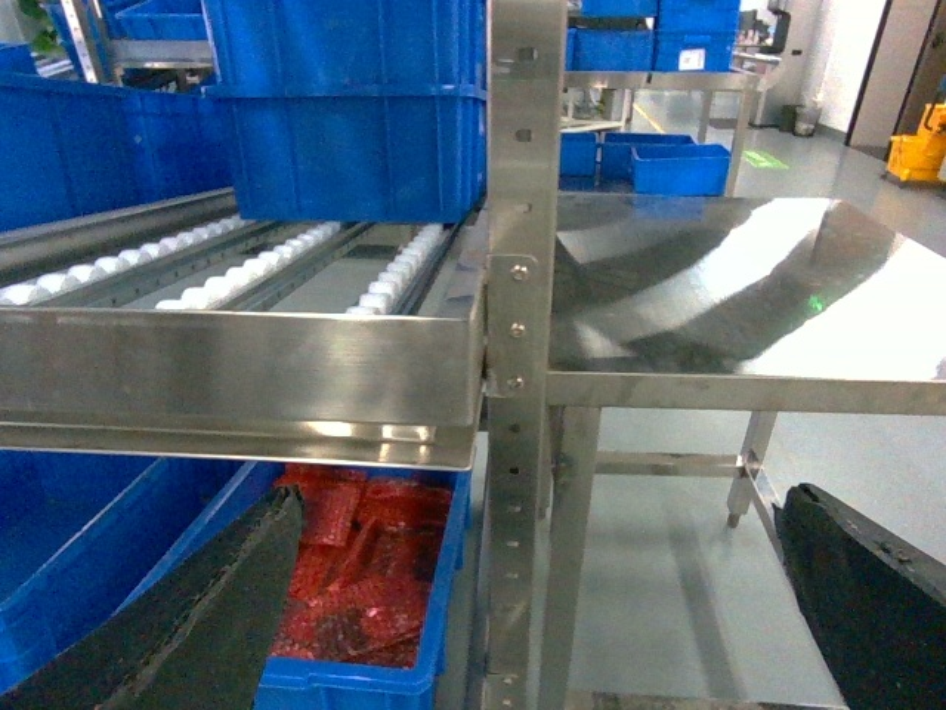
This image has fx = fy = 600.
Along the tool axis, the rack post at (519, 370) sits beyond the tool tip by 35cm.
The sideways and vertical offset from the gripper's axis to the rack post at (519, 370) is 2cm right and 18cm down.
